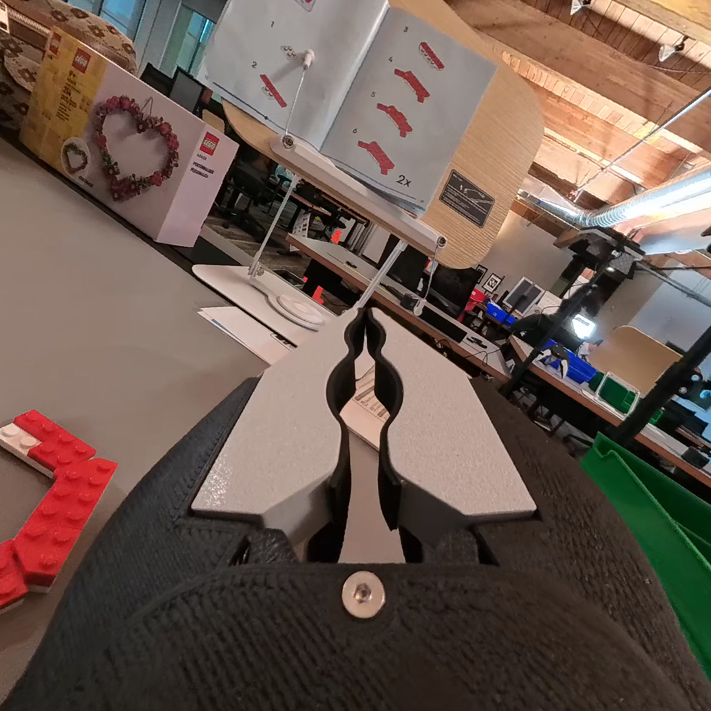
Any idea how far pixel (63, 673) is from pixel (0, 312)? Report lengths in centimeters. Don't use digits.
Twenty-four centimetres.
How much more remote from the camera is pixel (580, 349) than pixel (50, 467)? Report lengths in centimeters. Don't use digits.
Three hundred forty-eight centimetres.
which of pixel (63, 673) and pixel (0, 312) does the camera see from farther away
Pixel (0, 312).
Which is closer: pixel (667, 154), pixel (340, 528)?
Pixel (340, 528).
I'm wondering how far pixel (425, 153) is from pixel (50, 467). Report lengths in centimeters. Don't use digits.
Thirty-eight centimetres.
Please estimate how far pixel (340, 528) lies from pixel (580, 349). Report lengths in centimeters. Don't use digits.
Four hundred thirteen centimetres.
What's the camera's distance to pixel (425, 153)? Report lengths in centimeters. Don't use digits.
Thirty-six centimetres.
